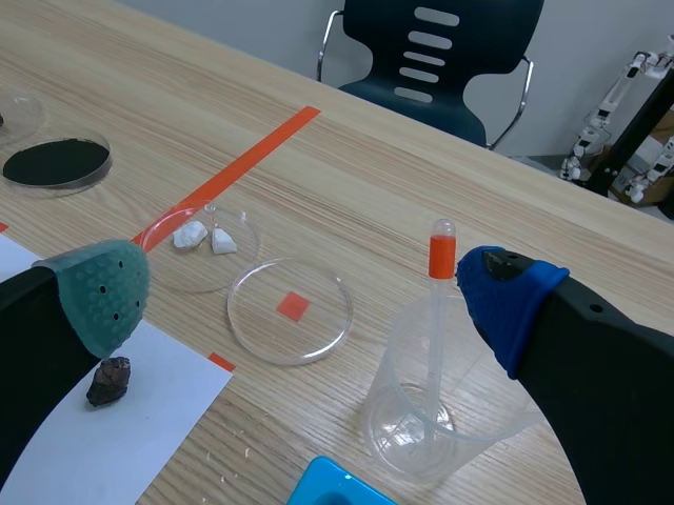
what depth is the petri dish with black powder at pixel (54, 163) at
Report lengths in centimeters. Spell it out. thirty-seven centimetres
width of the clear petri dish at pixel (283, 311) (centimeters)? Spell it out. nine centimetres
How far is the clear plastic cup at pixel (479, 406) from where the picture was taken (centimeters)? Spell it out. twenty-eight centimetres
